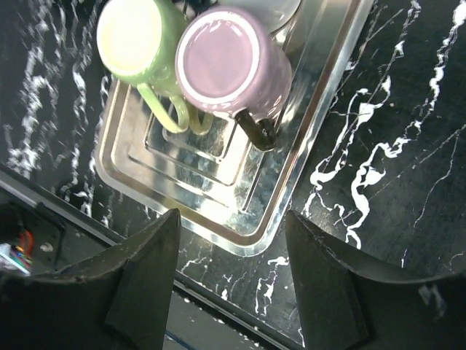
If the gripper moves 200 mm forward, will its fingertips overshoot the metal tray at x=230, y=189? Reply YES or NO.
YES
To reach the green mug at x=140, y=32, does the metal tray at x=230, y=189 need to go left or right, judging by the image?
left
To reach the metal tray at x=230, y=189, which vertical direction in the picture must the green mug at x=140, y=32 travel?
down
